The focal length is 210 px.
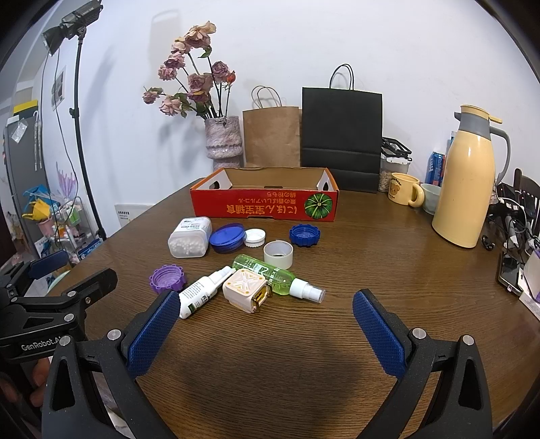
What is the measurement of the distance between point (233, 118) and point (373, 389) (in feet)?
2.430

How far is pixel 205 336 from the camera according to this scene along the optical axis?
203mm

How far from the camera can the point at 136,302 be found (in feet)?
0.789

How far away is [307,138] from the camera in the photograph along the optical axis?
579 millimetres

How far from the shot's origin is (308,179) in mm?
605

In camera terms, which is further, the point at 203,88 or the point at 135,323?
the point at 203,88

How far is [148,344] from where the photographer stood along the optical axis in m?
0.066

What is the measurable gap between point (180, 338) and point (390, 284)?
28.7 cm

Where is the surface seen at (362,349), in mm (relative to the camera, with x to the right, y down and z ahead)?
(101, 127, 176)

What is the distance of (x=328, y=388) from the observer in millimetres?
143

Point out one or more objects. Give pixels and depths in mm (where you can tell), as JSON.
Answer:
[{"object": "red cardboard box", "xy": [263, 205], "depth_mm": 432}, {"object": "cream square block", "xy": [246, 290], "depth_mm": 227}, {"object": "grey ring", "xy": [277, 254]}, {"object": "green spray bottle", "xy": [270, 273], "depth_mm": 252}, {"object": "blue toothed cap", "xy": [304, 235], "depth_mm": 366}, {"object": "white spray bottle", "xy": [199, 293], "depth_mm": 231}]

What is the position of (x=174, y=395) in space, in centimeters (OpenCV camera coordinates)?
(-8.8, 15.9, 13.5)

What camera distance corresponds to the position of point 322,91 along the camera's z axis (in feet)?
1.641

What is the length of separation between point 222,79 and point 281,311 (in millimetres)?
612

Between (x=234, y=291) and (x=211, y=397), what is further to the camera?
(x=234, y=291)

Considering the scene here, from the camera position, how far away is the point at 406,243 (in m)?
0.341

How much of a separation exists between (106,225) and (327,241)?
1.578m

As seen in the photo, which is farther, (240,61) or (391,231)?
(240,61)
